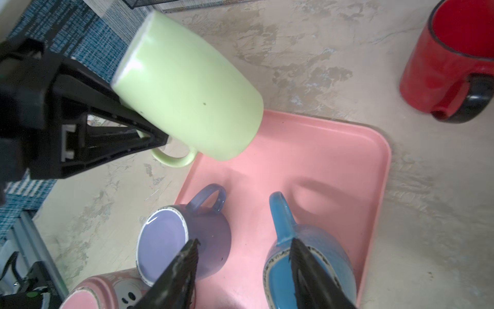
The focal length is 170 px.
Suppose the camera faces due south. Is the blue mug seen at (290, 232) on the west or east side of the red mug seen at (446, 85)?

east

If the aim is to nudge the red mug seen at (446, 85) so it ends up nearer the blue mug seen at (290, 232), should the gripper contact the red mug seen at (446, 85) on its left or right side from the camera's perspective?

right

